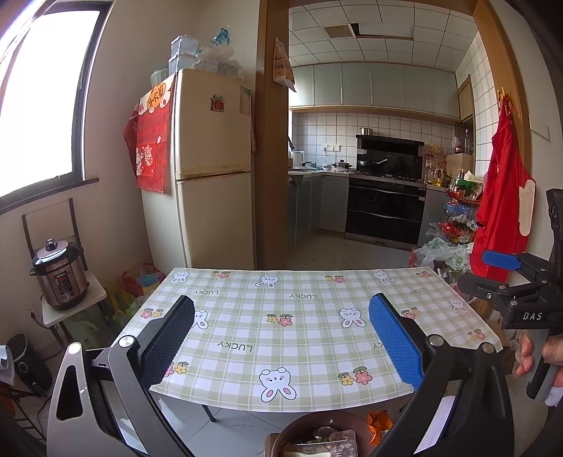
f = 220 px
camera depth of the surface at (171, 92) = 70.6 cm
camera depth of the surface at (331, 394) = 36.5 cm
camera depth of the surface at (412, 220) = 211.4 cm
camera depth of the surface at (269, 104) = 111.1 cm
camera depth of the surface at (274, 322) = 60.5 cm
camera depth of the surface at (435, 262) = 137.6 cm
